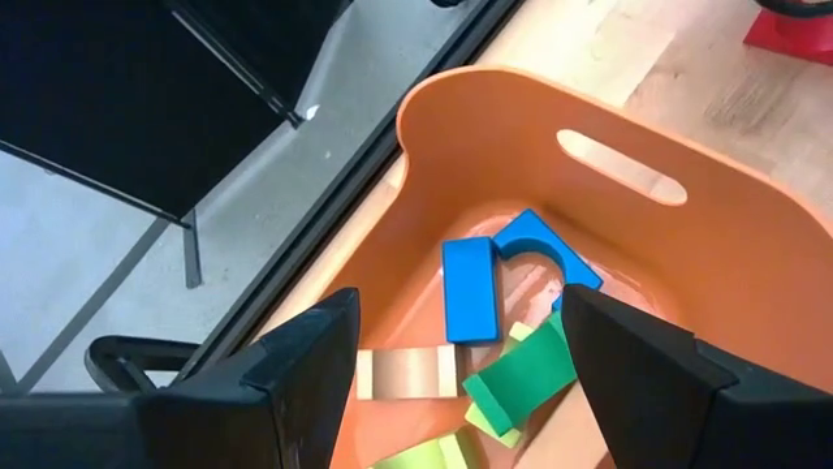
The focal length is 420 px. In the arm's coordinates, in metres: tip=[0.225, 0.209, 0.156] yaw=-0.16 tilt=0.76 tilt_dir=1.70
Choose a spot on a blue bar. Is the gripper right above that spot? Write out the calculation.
Blue bar: pixel (469, 289)
Spot straight below the gripper: (500, 356)
Error right in the image ≈ -0.017 m
Error up in the image ≈ 0.040 m
Image right, in the arm's axes = (cos(yaw), sin(yaw)) = (cos(-0.16), sin(-0.16)) = (0.987, -0.159)
Image up, in the arm's axes = (-sin(yaw), cos(yaw)) = (0.159, 0.987)
Move = error right × image right + error up × image up = -0.017 × (0.987, -0.159) + 0.040 × (0.159, 0.987) = (-0.010, 0.042) m
New position = tip + move = (0.225, 0.209) + (-0.010, 0.042) = (0.215, 0.251) m
Distance to move = √((-0.010)² + 0.042²) = 0.043 m
Lined up (within 0.02 m)? 0.043 ≥ 0.02, so no
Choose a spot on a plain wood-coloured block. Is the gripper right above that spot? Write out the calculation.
Plain wood-coloured block: pixel (405, 374)
Spot straight below the gripper: (500, 356)
Error right in the image ≈ -0.059 m
Error up in the image ≈ -0.006 m
Image right, in the arm's axes = (cos(yaw), sin(yaw)) = (cos(-0.16), sin(-0.16)) = (0.987, -0.159)
Image up, in the arm's axes = (-sin(yaw), cos(yaw)) = (0.159, 0.987)
Move = error right × image right + error up × image up = -0.059 × (0.987, -0.159) + (-0.006) × (0.159, 0.987) = (-0.059, 0.003) m
New position = tip + move = (0.225, 0.209) + (-0.059, 0.003) = (0.166, 0.212) m
Distance to move = √((-0.059)² + 0.003²) = 0.059 m
Lined up (within 0.02 m)? 0.059 ≥ 0.02, so no
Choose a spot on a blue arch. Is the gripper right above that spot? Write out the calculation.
Blue arch: pixel (544, 246)
Spot straight below the gripper: (500, 356)
Error right in the image ≈ 0.028 m
Error up in the image ≈ 0.063 m
Image right, in the arm's axes = (cos(yaw), sin(yaw)) = (cos(-0.16), sin(-0.16)) = (0.987, -0.159)
Image up, in the arm's axes = (-sin(yaw), cos(yaw)) = (0.159, 0.987)
Move = error right × image right + error up × image up = 0.028 × (0.987, -0.159) + 0.063 × (0.159, 0.987) = (0.038, 0.058) m
New position = tip + move = (0.225, 0.209) + (0.038, 0.058) = (0.263, 0.267) m
Distance to move = √(0.038² + 0.058²) = 0.069 m
Lined up (within 0.02 m)? 0.069 ≥ 0.02, so no
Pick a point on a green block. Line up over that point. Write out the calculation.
Green block: pixel (521, 375)
Spot straight below the gripper: (500, 356)
Error right in the image ≈ 0.010 m
Error up in the image ≈ -0.010 m
Image right, in the arm's axes = (cos(yaw), sin(yaw)) = (cos(-0.16), sin(-0.16)) = (0.987, -0.159)
Image up, in the arm's axes = (-sin(yaw), cos(yaw)) = (0.159, 0.987)
Move = error right × image right + error up × image up = 0.010 × (0.987, -0.159) + (-0.010) × (0.159, 0.987) = (0.008, -0.011) m
New position = tip + move = (0.225, 0.209) + (0.008, -0.011) = (0.233, 0.198) m
Distance to move = √(0.008² + (-0.011)²) = 0.014 m
Lined up before moving (within 0.02 m)? 0.014 < 0.02, so yes
